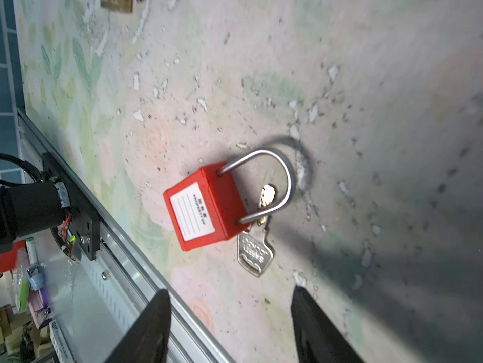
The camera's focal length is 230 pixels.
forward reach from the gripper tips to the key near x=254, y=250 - 3.7cm
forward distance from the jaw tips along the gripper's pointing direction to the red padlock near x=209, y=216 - 3.8cm
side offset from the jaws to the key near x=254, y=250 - Right: 1.7cm
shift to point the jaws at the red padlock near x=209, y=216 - Left: 0.8cm, then up: 1.0cm
